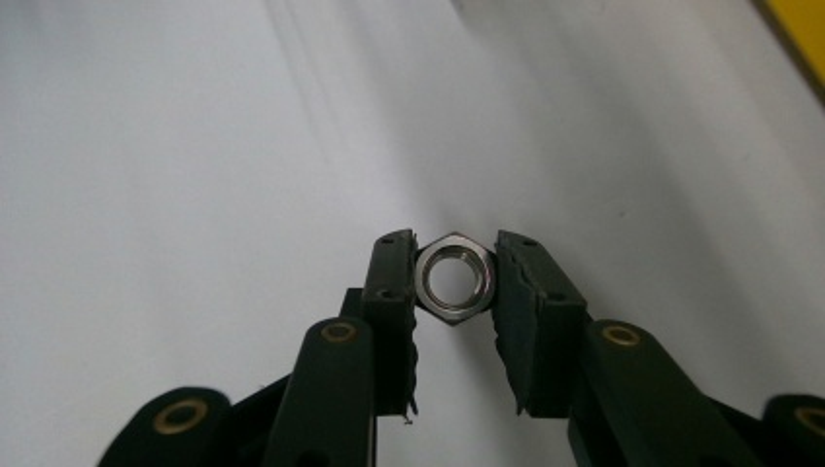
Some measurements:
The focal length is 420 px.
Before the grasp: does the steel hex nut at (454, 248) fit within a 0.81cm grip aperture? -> nope
